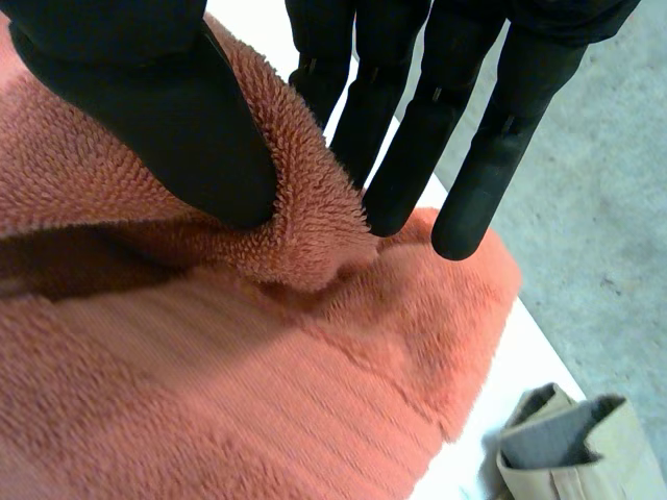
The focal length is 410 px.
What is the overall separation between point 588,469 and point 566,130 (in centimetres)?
44.4

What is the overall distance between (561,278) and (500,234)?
0.327 feet

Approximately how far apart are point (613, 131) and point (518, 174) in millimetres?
119

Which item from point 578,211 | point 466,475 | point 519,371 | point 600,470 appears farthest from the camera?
point 578,211

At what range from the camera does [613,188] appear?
51.6 centimetres

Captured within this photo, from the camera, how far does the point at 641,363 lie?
52.9cm

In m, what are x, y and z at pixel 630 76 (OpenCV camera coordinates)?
(0.362, -0.205, 0.490)

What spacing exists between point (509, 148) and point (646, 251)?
522 mm

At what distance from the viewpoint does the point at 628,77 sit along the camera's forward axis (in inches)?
19.31

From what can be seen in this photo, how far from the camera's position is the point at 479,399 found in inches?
13.55

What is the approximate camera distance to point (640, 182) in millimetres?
500

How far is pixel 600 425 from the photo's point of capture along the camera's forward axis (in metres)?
0.304

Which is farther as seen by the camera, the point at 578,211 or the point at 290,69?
the point at 578,211

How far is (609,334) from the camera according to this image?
0.544 m

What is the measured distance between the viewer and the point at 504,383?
395 mm

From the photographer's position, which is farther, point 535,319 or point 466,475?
point 535,319

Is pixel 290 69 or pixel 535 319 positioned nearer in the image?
pixel 290 69

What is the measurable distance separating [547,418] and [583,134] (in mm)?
384

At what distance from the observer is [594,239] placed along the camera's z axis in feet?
1.759

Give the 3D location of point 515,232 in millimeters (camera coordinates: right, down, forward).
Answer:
(266, -20, 588)

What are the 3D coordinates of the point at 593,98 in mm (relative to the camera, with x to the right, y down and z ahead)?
(332, -187, 512)

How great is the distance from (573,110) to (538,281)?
0.233m

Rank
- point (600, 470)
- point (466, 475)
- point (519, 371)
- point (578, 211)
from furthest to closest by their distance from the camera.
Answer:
point (578, 211) > point (519, 371) > point (466, 475) > point (600, 470)
